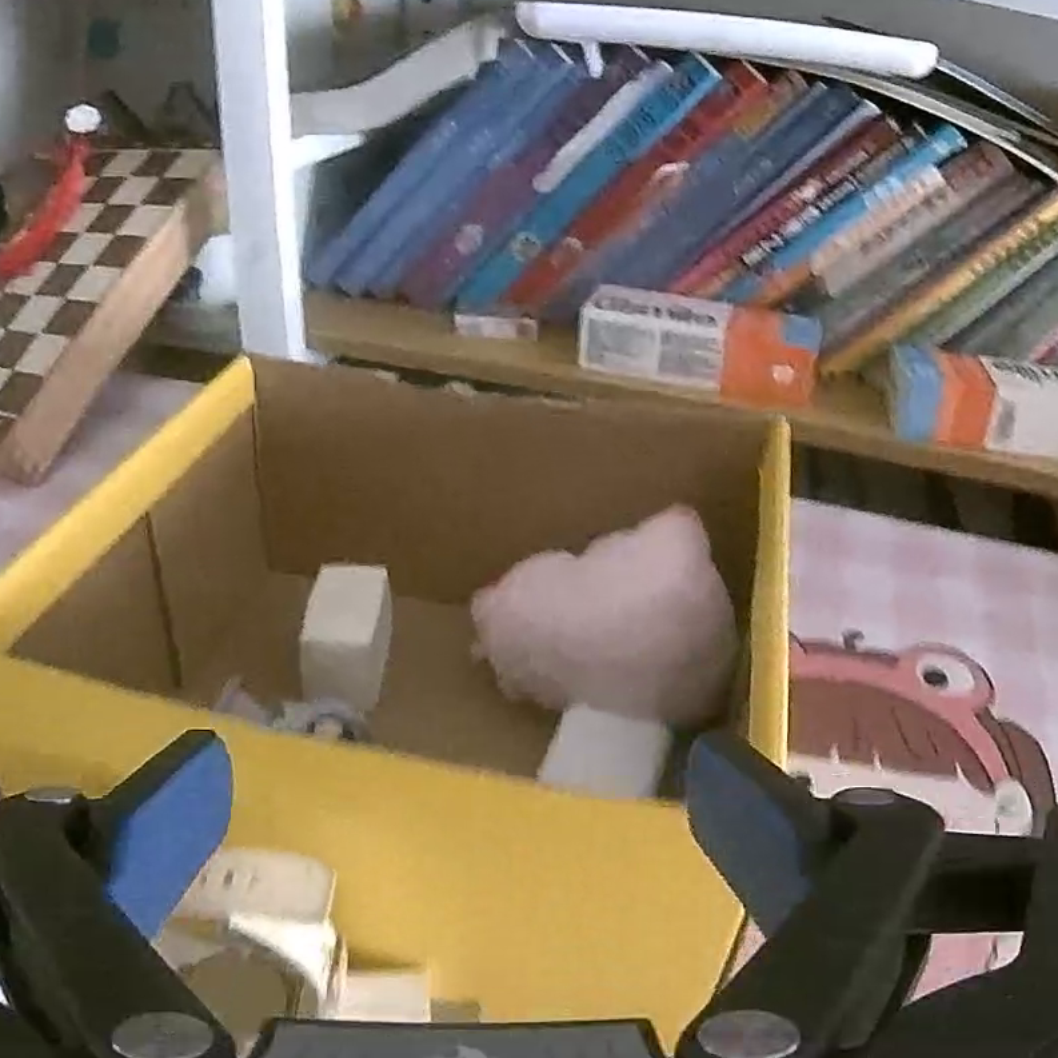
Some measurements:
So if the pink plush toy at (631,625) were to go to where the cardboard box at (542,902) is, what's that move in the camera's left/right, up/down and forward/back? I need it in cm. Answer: 4.4cm to the left, then 6.0cm down, then 12.2cm back
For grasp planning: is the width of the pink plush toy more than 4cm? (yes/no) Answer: yes
